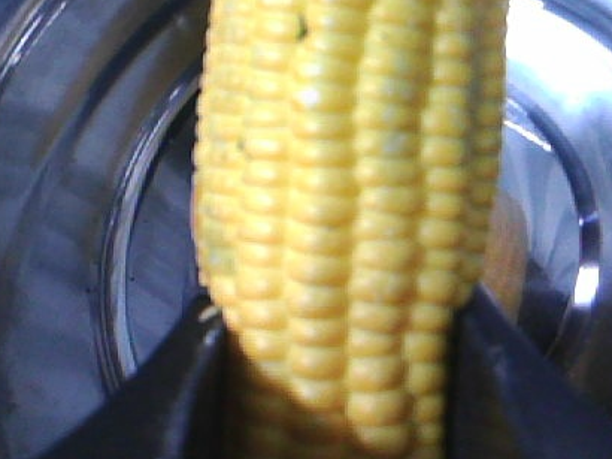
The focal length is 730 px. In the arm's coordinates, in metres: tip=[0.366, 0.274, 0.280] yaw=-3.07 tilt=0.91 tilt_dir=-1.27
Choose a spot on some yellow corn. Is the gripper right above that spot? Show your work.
Yellow corn: pixel (351, 102)
Going straight down, the gripper lands at: (326, 333)
Gap right in the picture ≈ 0.015 m
Gap up in the picture ≈ 0.018 m
Picture right, in the arm's axes = (cos(yaw), sin(yaw)) = (cos(-3.07), sin(-3.07)) = (-0.997, -0.072)
Picture up, in the arm's axes = (-sin(yaw), cos(yaw)) = (0.072, -0.997)
Move = gap right × picture right + gap up × picture up = 0.015 × (-0.997, -0.072) + 0.018 × (0.072, -0.997) = (-0.014, -0.019) m
Target = tip + move = (0.366, 0.274) + (-0.014, -0.019) = (0.352, 0.255) m
Length of the move = √((-0.014)² + (-0.019)²) = 0.024 m
Lined up (within 0.02 m)? 0.024 ≥ 0.02, so no
